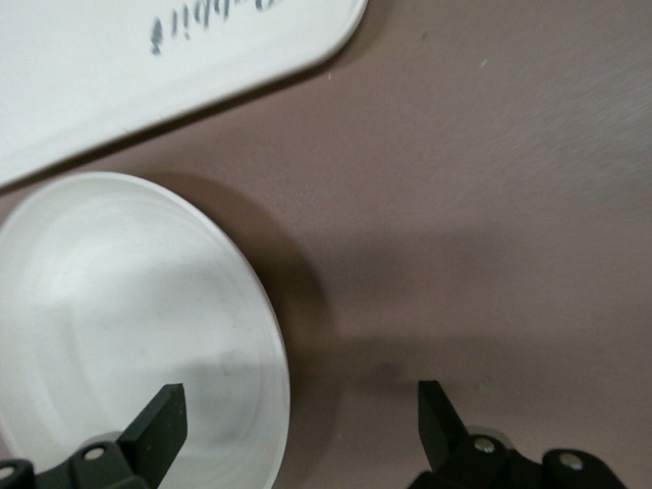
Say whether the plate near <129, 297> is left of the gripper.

yes

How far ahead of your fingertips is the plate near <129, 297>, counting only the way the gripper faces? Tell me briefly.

65 millimetres more.

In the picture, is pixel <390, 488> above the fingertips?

No.

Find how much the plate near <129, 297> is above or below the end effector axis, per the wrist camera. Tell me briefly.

It's 23 millimetres up.

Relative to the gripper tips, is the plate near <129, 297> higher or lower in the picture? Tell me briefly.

The plate near <129, 297> is higher in the picture.

